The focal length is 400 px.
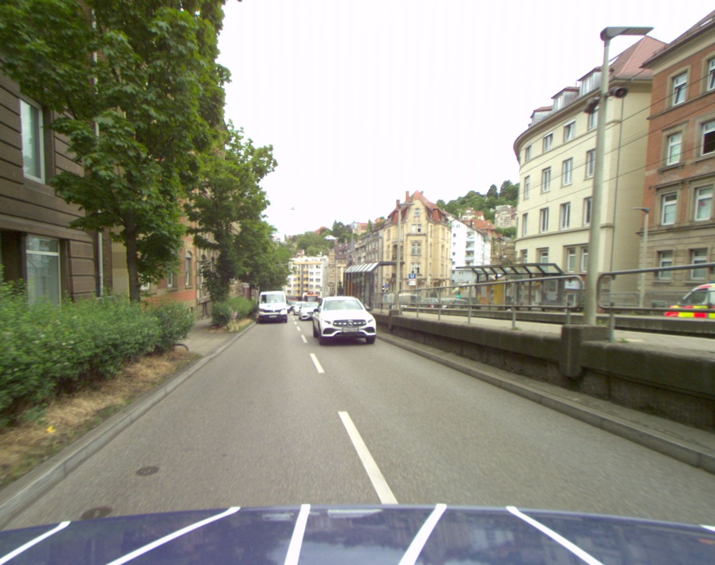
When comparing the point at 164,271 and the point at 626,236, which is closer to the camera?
the point at 164,271

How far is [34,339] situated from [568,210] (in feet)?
125

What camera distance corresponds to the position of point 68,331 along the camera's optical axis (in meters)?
4.35

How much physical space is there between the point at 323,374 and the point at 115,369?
4.43 metres

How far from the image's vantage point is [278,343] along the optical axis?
49.2 ft

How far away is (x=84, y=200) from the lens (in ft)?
19.1

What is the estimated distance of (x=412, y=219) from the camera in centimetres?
7737

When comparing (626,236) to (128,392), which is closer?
(128,392)

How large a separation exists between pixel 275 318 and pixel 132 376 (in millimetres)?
20563

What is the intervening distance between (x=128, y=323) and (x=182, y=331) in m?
2.19

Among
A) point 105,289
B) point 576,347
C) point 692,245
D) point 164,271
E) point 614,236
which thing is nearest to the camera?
point 576,347

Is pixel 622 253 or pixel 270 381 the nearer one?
pixel 270 381

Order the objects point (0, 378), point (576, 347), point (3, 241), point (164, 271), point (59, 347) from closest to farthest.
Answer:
point (0, 378)
point (59, 347)
point (576, 347)
point (164, 271)
point (3, 241)

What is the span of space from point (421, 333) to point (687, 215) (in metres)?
22.2

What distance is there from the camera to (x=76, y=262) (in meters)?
10.1

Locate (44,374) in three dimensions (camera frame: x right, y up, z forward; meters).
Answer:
(-3.08, -0.90, 3.51)

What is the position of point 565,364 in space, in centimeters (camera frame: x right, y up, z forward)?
(282, -116, 596)

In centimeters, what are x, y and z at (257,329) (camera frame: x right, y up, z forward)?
(-595, -273, 2249)

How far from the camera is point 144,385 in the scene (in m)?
6.53

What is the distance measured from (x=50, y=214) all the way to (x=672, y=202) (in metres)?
31.5

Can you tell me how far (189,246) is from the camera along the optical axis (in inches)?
920

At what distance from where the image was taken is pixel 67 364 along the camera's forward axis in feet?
13.1

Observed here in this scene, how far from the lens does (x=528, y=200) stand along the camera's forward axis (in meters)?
40.8
